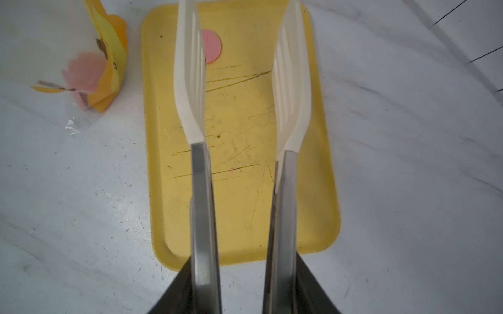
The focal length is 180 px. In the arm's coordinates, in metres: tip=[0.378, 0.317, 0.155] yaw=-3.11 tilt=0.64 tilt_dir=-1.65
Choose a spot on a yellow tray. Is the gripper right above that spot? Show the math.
Yellow tray: pixel (240, 217)
Going straight down, the gripper lands at: (236, 220)
Error right in the picture ≈ 0.004 m
Error up in the picture ≈ 0.002 m
Picture right, in the arm's axes = (cos(yaw), sin(yaw)) = (cos(-3.11), sin(-3.11)) = (-1.000, -0.032)
Picture up, in the arm's axes = (-sin(yaw), cos(yaw)) = (0.032, -1.000)
Move = error right × picture right + error up × picture up = 0.004 × (-1.000, -0.032) + 0.002 × (0.032, -1.000) = (-0.004, -0.002) m
Goal = tip + move = (0.378, 0.317) + (-0.004, -0.002) = (0.374, 0.315) m
Length of the move = √((-0.004)² + (-0.002)²) = 0.004 m
Lined up (within 0.02 m)? 0.004 < 0.02, so yes
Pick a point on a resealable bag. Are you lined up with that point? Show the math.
Resealable bag: pixel (81, 73)
Going straight down, the gripper lands at: (236, 220)
Error right in the picture ≈ -0.150 m
Error up in the picture ≈ 0.133 m
Picture right, in the arm's axes = (cos(yaw), sin(yaw)) = (cos(-3.11), sin(-3.11)) = (-1.000, -0.032)
Picture up, in the arm's axes = (-sin(yaw), cos(yaw)) = (0.032, -1.000)
Move = error right × picture right + error up × picture up = -0.150 × (-1.000, -0.032) + 0.133 × (0.032, -1.000) = (0.154, -0.128) m
Goal = tip + move = (0.378, 0.317) + (0.154, -0.128) = (0.532, 0.189) m
Length of the move = √(0.154² + (-0.128)²) = 0.200 m
Lined up (within 0.02 m)? 0.200 ≥ 0.02, so no
